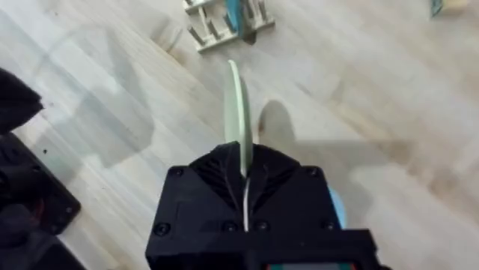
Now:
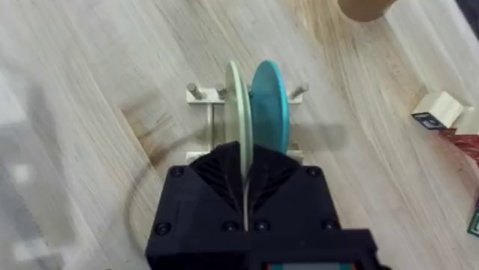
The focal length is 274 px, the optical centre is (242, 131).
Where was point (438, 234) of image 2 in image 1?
[406, 31]
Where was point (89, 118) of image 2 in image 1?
[134, 52]
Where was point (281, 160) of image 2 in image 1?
on the gripper
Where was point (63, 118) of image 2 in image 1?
[120, 58]
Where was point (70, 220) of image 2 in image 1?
[144, 118]
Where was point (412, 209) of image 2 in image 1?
[376, 22]
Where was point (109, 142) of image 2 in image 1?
[151, 62]
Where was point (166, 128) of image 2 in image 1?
[181, 39]
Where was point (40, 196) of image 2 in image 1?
[123, 110]
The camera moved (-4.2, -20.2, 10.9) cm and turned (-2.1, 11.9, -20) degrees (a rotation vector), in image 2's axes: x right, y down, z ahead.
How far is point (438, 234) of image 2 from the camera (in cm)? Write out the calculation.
In image 1: (406, 31)
Lens distortion: small
Without the rotation = (406, 31) rotated by (2.1, -11.9, 20) degrees = (361, 78)
Shift in y = 78 - 234 = -156 px
Pixels from centre = 78 - 131 = -53 px
Depth = (focal length · move down - pixels from centre · move ahead) / shift = (274 · (-20.2) - (-53) · 10.9) / (-156) = (-5534.8 - (-577.7)) / (-156) = -4957.1 / (-156) = 31.8 cm
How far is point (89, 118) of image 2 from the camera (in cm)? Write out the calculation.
In image 1: (134, 52)
Lens distortion: small
Without the rotation = (134, 52) rotated by (2.1, -11.9, 20) degrees = (102, -14)
Shift in y = -14 - 118 = -132 px
Pixels from centre = -14 - 131 = -145 px
Depth = (focal length · move down - pixels from centre · move ahead) / shift = (274 · (-20.2) - (-145) · 10.9) / (-132) = (-5534.8 - (-1580.5)) / (-132) = -3954.3 / (-132) = 30.0 cm
